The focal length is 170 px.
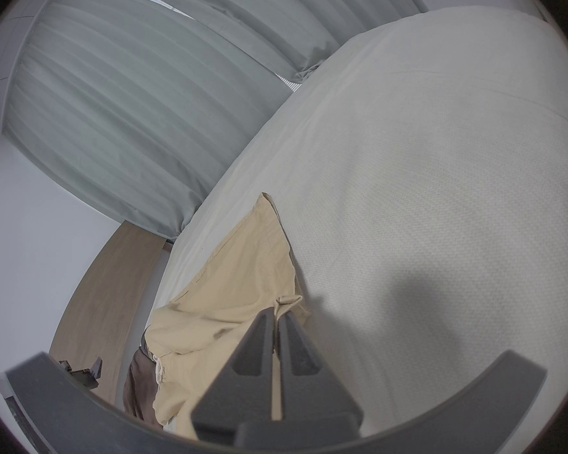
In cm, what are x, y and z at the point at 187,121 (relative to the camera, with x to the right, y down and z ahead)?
(-56.4, -61.9, 80.1)

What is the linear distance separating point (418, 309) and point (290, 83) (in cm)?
113.4

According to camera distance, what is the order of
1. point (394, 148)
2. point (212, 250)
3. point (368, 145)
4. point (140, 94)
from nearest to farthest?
point (394, 148)
point (368, 145)
point (212, 250)
point (140, 94)

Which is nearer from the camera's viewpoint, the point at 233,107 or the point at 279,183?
the point at 279,183

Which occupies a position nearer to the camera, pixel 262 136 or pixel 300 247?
pixel 300 247

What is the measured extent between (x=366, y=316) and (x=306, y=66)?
1.16 meters

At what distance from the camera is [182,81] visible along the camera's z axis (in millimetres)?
647

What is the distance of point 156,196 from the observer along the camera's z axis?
101.6 cm

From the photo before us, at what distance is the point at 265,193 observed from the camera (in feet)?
0.96

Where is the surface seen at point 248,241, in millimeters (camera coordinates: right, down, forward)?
(-53, 21, 247)

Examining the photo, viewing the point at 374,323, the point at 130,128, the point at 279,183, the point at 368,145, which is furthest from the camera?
the point at 130,128

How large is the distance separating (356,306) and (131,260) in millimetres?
1367

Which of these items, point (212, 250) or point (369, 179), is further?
point (212, 250)

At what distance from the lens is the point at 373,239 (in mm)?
113

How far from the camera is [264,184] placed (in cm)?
33.5

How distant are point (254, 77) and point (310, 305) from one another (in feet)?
3.58

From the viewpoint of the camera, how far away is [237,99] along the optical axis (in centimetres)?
79.8

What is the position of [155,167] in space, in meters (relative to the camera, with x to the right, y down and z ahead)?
(-0.836, -0.387, 0.889)

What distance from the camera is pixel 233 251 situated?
0.26 metres

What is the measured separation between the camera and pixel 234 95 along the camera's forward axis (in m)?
0.78

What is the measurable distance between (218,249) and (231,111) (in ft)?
2.92

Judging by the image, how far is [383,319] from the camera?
84 millimetres

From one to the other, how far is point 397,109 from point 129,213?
1.60m
